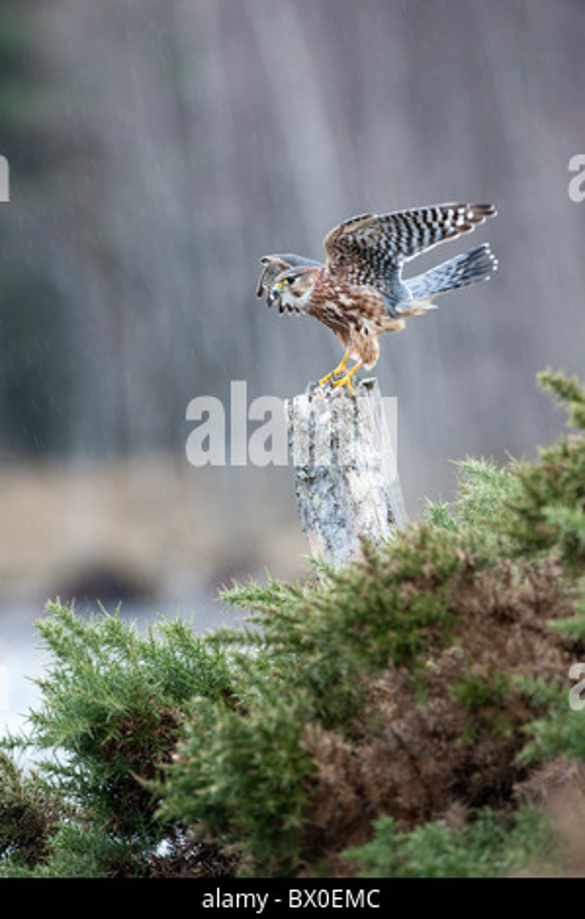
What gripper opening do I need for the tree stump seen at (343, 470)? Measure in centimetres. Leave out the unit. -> 10.4
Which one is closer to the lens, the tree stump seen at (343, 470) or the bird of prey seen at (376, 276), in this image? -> tree stump
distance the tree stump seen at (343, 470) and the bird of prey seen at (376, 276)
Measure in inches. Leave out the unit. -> 13.5
